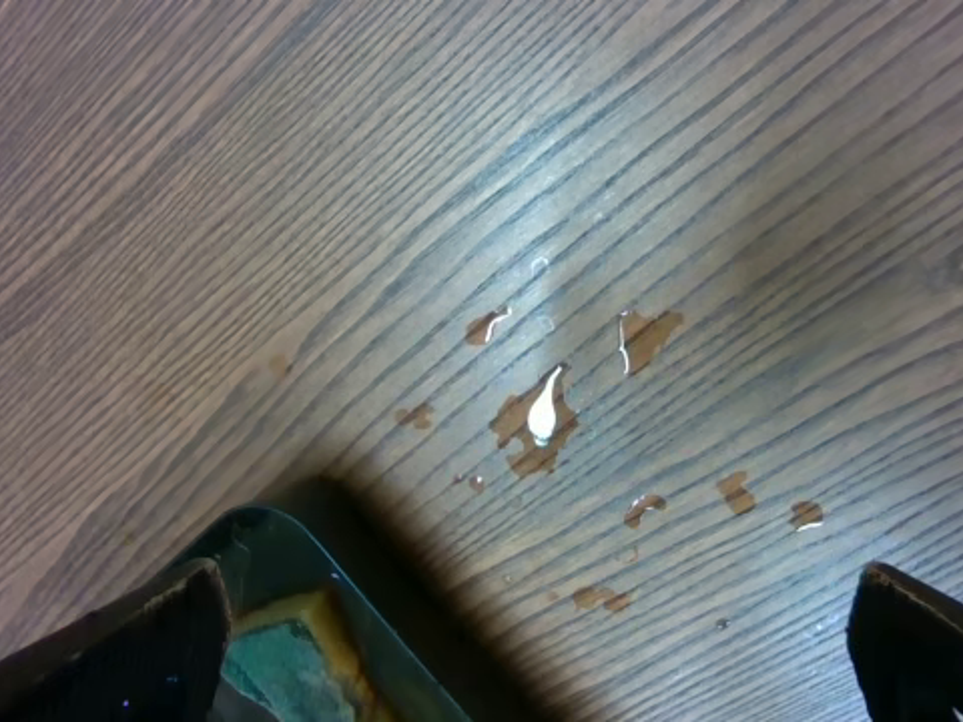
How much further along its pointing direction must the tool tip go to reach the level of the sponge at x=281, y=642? 11.3 cm
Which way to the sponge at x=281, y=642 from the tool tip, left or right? left
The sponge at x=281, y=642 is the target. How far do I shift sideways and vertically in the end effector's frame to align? 10.1 cm to the left / 13.7 cm down
